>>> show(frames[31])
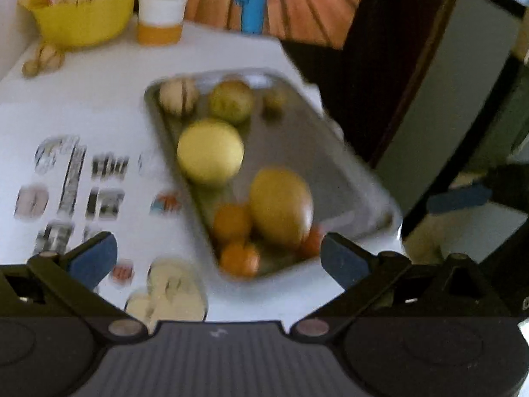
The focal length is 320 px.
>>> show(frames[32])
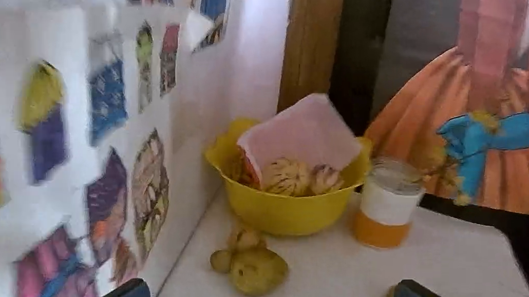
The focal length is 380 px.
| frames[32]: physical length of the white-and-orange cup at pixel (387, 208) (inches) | 4.8 |
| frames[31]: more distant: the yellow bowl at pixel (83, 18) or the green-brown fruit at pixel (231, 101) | yellow bowl |
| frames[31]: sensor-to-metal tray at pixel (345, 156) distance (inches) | 13.6 |
